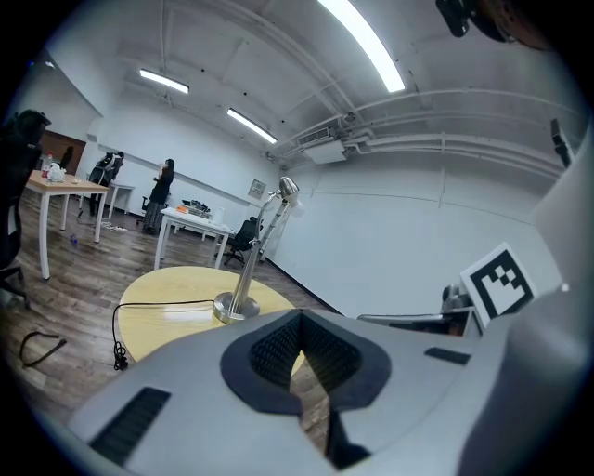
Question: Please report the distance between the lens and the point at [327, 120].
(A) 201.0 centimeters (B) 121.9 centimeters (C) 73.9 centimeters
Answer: A

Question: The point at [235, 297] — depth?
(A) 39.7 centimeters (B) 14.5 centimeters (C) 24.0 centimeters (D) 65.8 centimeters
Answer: A

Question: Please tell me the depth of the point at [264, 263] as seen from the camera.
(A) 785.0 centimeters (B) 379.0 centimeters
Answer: B

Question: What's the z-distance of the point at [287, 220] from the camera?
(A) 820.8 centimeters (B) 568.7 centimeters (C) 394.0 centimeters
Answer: C

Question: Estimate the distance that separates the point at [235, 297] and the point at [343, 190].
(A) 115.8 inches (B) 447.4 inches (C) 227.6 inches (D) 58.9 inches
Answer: A

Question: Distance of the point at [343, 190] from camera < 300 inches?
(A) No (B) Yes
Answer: B

